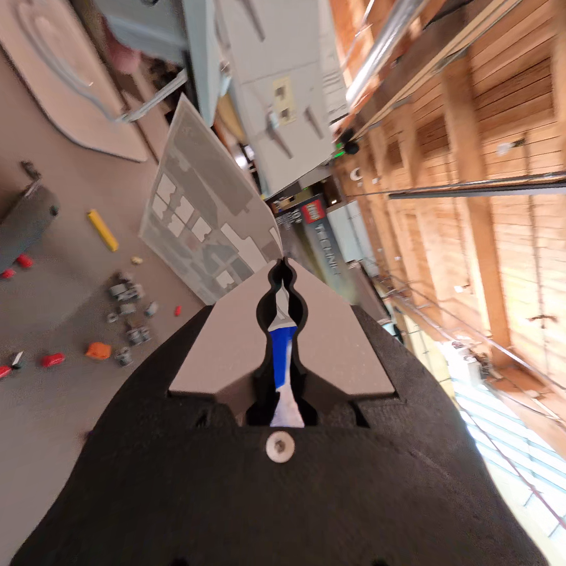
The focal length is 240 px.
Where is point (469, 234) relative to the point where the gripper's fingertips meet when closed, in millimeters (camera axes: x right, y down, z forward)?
(2657, -671, 3226)

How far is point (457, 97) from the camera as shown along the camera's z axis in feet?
9.225

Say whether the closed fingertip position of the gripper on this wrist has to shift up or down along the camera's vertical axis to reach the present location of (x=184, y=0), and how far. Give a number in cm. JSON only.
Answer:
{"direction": "up", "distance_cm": 13.0}

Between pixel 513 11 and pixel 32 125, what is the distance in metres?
3.731

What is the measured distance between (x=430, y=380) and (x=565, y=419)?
16.619 feet

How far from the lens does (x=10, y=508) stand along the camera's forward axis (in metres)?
0.119

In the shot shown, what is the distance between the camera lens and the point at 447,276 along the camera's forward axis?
4.825 meters

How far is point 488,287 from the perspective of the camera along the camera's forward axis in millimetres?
3585

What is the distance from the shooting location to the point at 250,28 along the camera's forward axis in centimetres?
27.3

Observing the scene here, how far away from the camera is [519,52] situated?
2.197m

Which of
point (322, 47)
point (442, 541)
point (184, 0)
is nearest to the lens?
point (442, 541)

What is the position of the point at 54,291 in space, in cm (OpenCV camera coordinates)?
(-17.1, 0.6, 17.7)

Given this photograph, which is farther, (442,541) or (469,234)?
(469,234)

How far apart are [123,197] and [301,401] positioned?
35.4cm

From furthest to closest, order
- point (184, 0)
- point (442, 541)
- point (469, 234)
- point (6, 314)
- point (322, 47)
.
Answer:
point (469, 234)
point (322, 47)
point (6, 314)
point (184, 0)
point (442, 541)

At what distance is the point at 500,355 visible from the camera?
399.6cm

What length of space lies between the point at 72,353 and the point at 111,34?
221mm

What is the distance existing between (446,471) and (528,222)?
3985 millimetres

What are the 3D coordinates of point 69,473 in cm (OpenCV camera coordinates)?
(-13.1, 11.7, 14.5)

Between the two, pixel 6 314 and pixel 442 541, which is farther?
pixel 6 314

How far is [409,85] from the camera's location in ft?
10.263

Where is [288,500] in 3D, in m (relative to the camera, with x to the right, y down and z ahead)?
(0.001, 0.039, 0.042)

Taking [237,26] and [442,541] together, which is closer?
[442,541]

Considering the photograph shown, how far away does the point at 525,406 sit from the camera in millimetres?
3390

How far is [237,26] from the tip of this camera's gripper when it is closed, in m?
0.293

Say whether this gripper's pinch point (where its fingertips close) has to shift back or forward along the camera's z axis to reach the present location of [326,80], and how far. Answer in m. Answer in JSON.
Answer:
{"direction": "forward", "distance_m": 0.257}

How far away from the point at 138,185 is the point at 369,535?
0.418 m
